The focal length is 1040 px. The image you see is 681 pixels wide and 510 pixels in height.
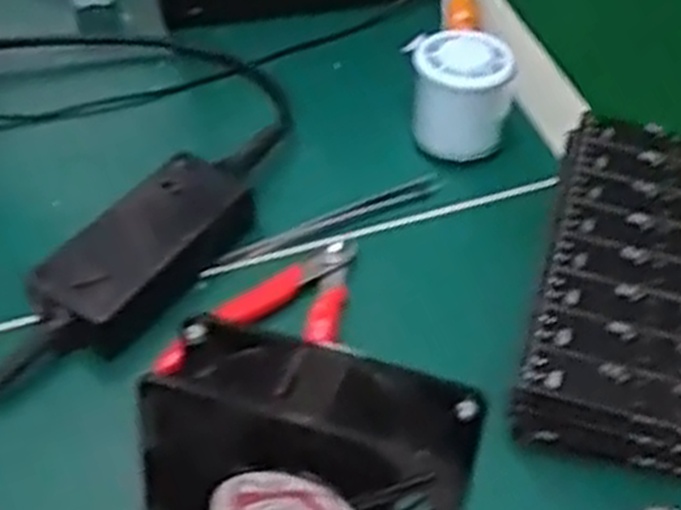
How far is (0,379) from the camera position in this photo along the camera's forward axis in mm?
514

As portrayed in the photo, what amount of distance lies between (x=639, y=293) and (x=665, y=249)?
0.037 m

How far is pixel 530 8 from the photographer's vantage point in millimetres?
936

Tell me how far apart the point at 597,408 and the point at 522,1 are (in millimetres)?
566

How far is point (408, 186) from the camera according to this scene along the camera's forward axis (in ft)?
1.993

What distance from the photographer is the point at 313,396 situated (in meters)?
0.365

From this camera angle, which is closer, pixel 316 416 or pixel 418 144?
pixel 316 416

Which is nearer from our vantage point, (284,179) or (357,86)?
(284,179)

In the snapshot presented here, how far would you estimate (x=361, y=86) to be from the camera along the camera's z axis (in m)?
0.658

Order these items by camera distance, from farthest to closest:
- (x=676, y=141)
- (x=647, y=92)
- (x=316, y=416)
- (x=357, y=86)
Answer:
(x=647, y=92), (x=357, y=86), (x=676, y=141), (x=316, y=416)

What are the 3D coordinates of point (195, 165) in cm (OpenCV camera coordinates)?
(-7.8, -4.9, 57.6)

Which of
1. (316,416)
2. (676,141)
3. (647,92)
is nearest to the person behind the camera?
(316,416)

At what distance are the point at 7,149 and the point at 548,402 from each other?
36.4 centimetres

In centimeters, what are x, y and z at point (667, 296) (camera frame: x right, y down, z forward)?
(16.0, 2.0, 49.7)

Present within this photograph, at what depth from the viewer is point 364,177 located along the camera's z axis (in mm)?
603

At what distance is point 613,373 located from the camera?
464 mm

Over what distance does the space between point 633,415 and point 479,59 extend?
0.231 m

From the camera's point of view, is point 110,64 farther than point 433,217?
Yes

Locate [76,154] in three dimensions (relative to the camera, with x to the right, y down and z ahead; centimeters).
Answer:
(-15.9, -6.1, 65.3)

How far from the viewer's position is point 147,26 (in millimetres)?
700

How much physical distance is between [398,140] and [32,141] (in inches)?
8.67

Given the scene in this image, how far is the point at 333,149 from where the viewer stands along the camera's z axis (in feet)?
2.017

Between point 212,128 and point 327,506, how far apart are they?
33.9 cm
